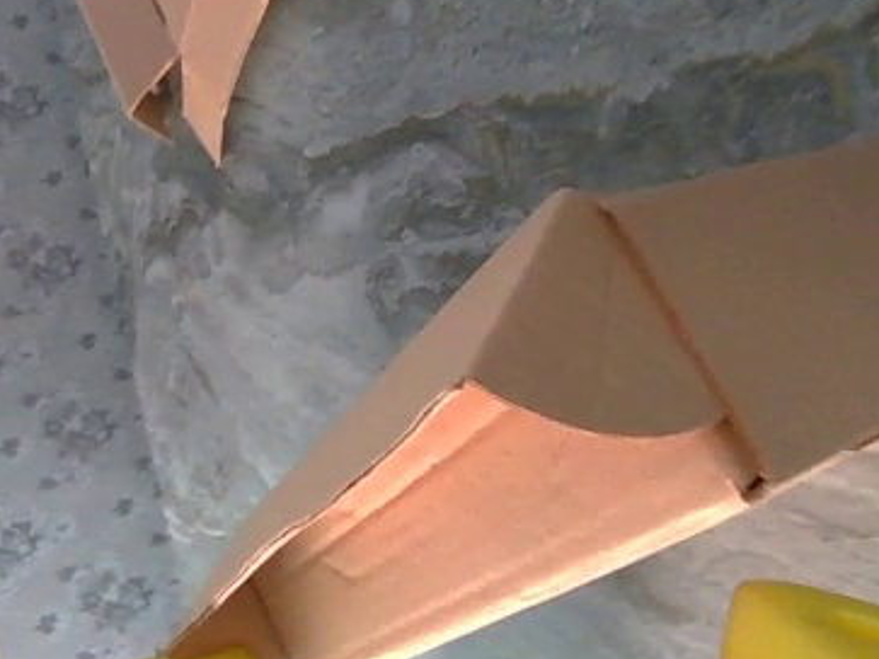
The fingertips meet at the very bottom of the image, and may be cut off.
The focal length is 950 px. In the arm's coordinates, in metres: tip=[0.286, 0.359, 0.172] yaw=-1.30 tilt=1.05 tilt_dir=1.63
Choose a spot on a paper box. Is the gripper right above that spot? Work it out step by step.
Paper box: at (671, 350)
Spot straight below the gripper: (693, 508)
Error right in the image ≈ -0.007 m
Error up in the image ≈ 0.019 m
Image right, in the arm's axes = (cos(yaw), sin(yaw)) = (cos(-1.30), sin(-1.30)) = (0.267, -0.964)
Image up, in the arm's axes = (-sin(yaw), cos(yaw)) = (0.964, 0.267)
Move = error right * image right + error up * image up = -0.007 * (0.267, -0.964) + 0.019 * (0.964, 0.267) = (0.016, 0.012) m
New position = tip + move = (0.286, 0.359) + (0.016, 0.012) = (0.302, 0.371) m
Length of the move = sqrt(0.016^2 + 0.012^2) = 0.02000 m
Lined up (within 0.02 m)? 0.02000 >= 0.02, so no
